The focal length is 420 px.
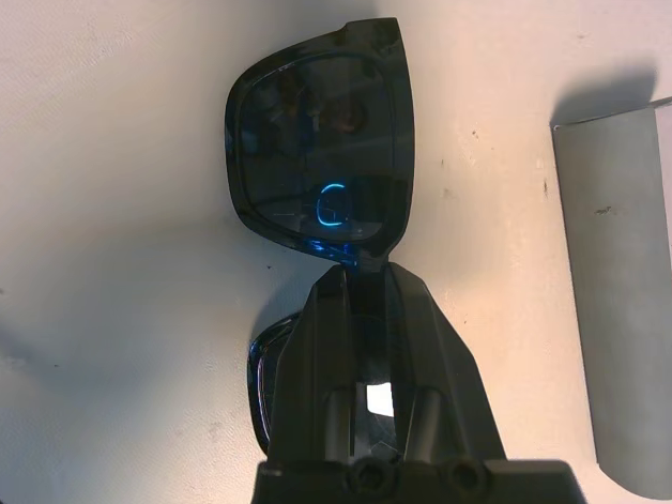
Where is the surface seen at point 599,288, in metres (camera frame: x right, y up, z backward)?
(0.106, -0.015, -0.170)

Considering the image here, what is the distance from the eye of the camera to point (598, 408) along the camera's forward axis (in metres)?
0.184

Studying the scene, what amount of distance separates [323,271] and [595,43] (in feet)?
0.464

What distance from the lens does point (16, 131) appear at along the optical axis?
0.115m

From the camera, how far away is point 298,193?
0.119 m

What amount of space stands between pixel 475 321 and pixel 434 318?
2.82 inches

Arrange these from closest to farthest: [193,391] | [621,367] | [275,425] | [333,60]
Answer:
[275,425], [333,60], [193,391], [621,367]

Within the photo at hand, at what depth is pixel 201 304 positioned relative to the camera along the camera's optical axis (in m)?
0.135

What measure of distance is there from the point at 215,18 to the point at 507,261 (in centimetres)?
13.3

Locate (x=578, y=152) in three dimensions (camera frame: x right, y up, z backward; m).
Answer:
(0.093, 0.038, -0.162)

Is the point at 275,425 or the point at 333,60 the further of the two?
the point at 333,60

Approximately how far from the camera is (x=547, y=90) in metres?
0.163

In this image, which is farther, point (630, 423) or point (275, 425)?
point (630, 423)

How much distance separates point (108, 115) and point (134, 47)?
2.1 centimetres

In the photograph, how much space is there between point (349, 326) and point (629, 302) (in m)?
0.127

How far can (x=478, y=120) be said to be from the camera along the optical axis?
0.155 m

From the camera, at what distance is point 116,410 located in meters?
0.130

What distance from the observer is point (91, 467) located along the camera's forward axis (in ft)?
0.427

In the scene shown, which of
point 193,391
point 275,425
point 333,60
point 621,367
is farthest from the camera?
point 621,367

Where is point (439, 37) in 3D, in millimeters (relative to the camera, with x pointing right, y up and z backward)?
(36, 75, -148)

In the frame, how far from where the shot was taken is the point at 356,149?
0.116 metres

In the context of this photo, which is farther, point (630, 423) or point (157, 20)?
point (630, 423)

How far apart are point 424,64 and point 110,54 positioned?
10.0cm
